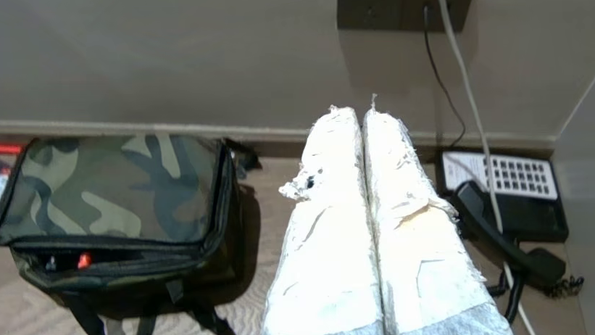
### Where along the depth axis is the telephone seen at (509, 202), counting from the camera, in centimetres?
about 80.8 cm

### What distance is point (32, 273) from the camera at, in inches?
about 26.9 in

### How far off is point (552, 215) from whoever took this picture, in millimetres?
about 808 mm

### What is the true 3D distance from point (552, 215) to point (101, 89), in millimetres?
about 826 mm

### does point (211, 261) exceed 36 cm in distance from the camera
yes

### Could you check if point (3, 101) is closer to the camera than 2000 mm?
yes

